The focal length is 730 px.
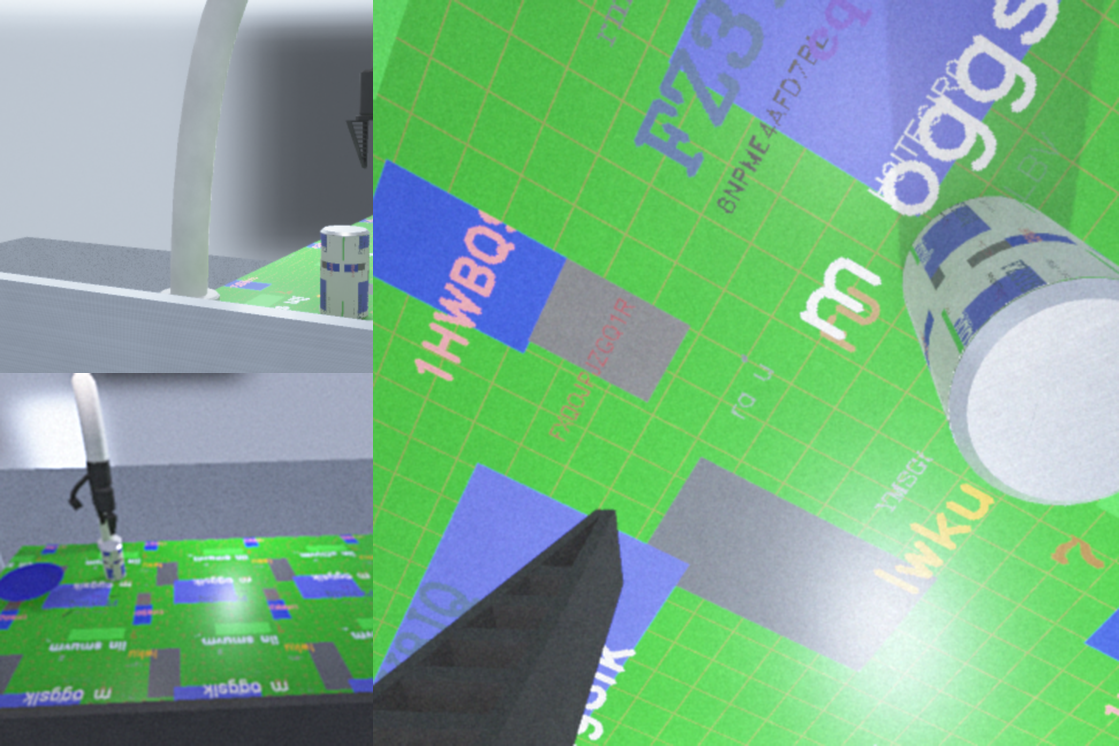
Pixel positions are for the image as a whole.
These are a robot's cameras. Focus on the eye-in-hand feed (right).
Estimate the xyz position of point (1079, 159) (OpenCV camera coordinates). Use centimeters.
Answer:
(12.8, -8.2, 27.4)

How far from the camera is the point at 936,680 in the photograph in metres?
0.383

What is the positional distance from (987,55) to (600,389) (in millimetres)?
208

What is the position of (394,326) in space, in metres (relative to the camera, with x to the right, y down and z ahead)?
(-0.152, -0.020, 0.328)

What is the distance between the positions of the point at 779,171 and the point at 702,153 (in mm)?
31

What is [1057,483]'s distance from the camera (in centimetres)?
19.3

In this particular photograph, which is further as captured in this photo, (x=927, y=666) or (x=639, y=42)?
(x=927, y=666)

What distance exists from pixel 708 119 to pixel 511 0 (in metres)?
0.081

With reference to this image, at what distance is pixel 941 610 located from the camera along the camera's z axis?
0.365 m

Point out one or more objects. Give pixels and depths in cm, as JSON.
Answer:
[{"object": "can", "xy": [1048, 354], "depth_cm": 17.9}]

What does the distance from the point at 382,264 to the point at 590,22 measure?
0.436ft

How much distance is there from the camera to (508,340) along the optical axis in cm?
32.6

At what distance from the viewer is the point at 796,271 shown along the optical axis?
30.2cm

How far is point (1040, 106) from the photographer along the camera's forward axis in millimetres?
268

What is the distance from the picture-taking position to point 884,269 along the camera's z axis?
0.978 feet

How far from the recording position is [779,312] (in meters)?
0.310
